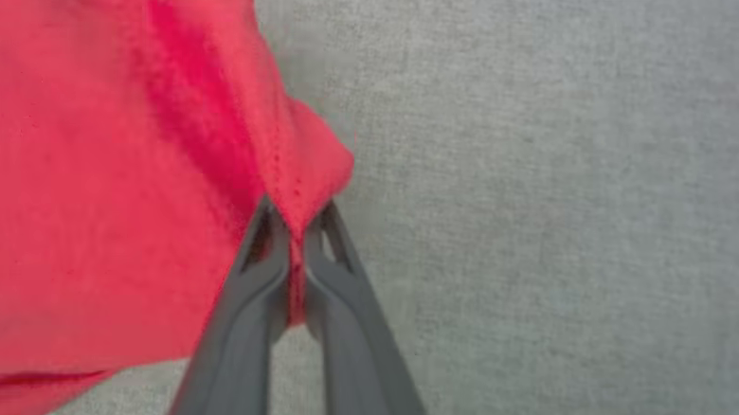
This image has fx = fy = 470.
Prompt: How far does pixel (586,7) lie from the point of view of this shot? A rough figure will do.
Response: 0.18m.

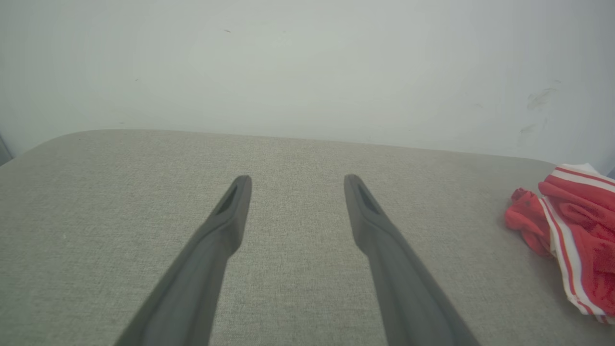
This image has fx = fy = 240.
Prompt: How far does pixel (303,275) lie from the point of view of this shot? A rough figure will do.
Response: 0.20m.

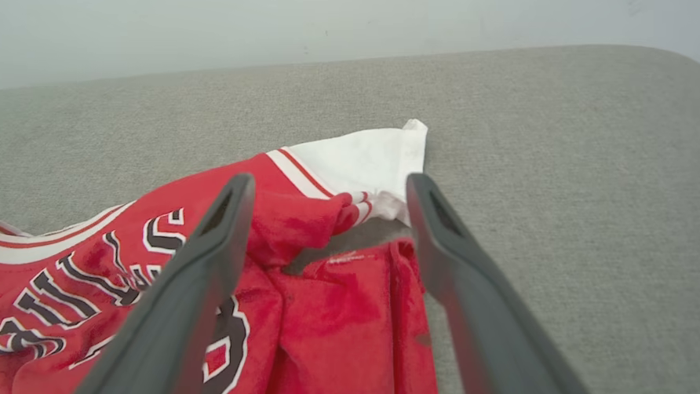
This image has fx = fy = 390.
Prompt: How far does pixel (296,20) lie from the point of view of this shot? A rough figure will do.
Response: 0.56m.

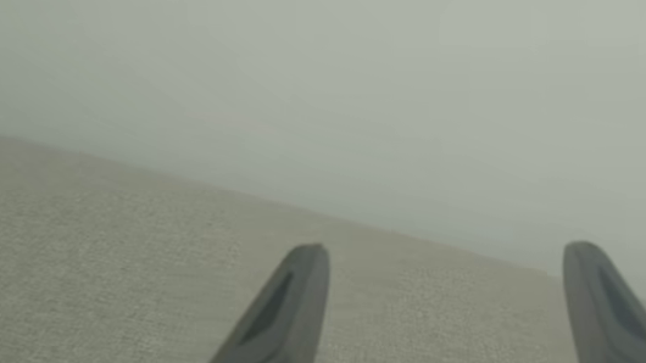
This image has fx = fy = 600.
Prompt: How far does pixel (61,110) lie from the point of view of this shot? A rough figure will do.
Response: 0.66m.

